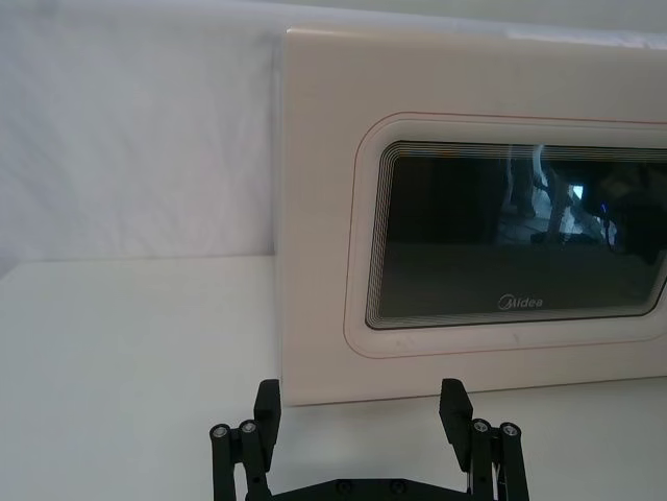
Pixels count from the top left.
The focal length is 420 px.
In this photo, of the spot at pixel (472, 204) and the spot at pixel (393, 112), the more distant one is the spot at pixel (472, 204).
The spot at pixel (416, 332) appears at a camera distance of 288 millimetres.
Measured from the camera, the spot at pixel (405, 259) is 262 millimetres away.
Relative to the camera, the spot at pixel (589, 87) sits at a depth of 225 millimetres.
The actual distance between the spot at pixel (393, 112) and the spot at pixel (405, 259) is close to 92 millimetres.
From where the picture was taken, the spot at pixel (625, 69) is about 225 millimetres away.
